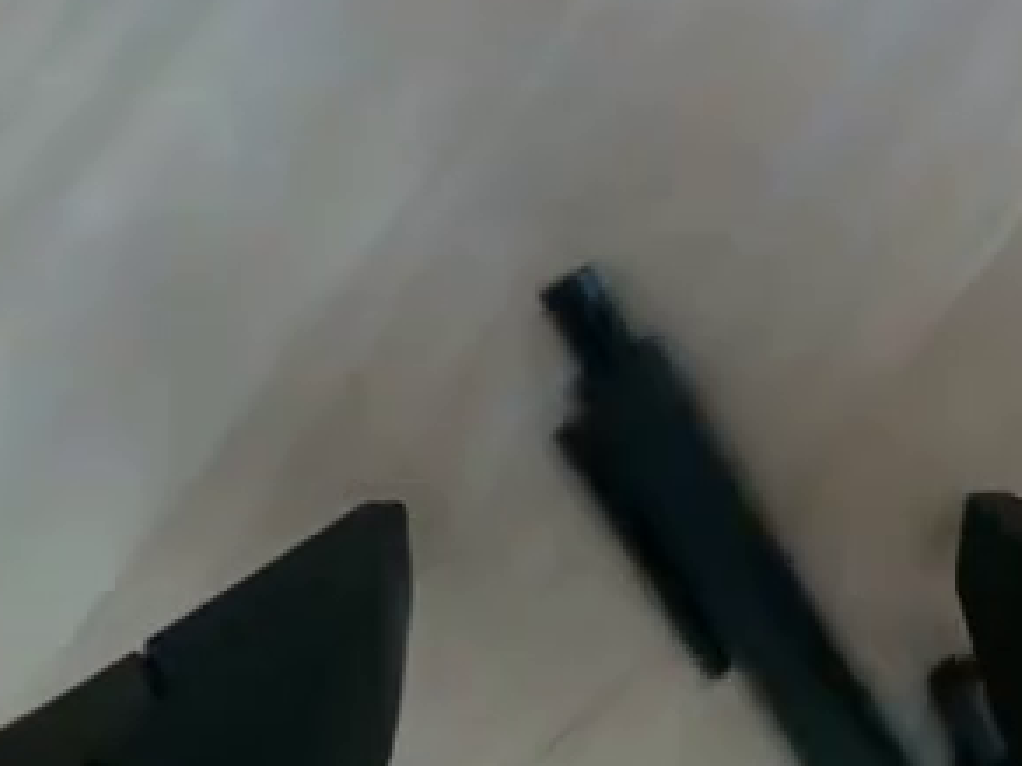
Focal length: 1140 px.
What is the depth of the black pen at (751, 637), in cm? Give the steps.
Actual span: about 1.2 cm
Opposite edges: (705, 665), (813, 601)
Span in pixels = sqrt((813 - 705)^2 + (665 - 601)^2) = 126 px
Depth = focal length * actual span / span in pixels = 1140 * 1.2 / 126 = 10.9 cm
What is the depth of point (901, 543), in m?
0.11
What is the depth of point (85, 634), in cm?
11.2
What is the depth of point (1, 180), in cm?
10.5
